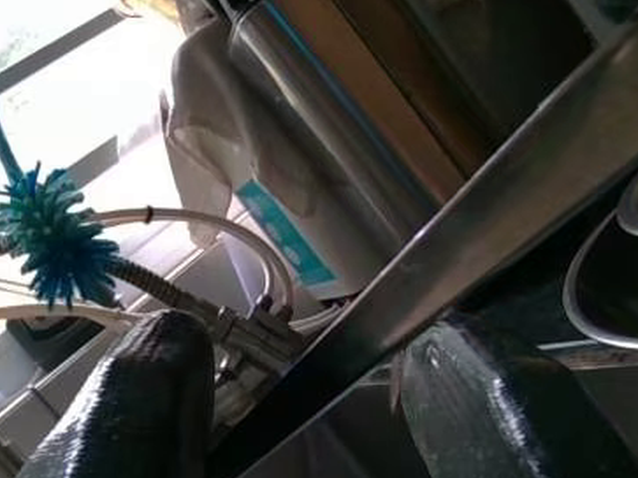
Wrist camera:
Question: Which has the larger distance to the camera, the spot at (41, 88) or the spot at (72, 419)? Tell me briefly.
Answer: That would be the spot at (41, 88).

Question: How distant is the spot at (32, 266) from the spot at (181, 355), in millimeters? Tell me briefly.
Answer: ~340 mm

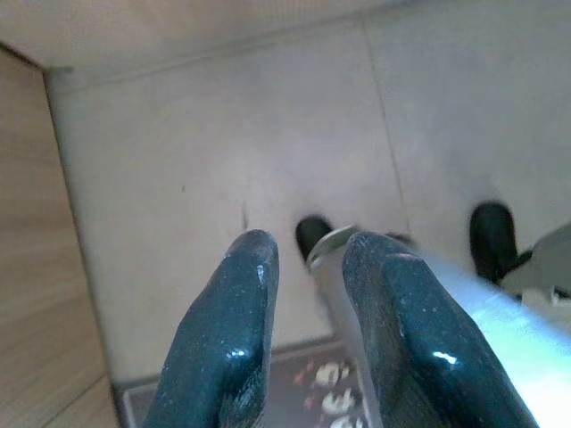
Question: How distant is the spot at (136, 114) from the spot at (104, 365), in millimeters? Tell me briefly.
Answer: ~458 mm

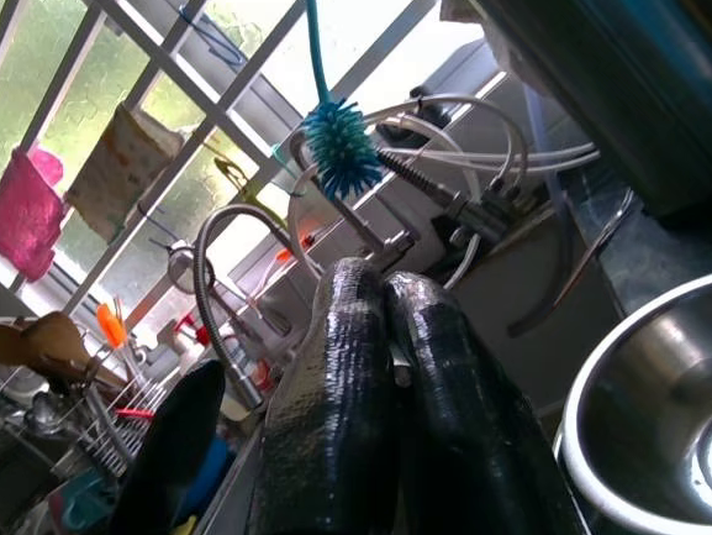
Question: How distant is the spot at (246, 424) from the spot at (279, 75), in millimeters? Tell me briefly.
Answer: ~528 mm

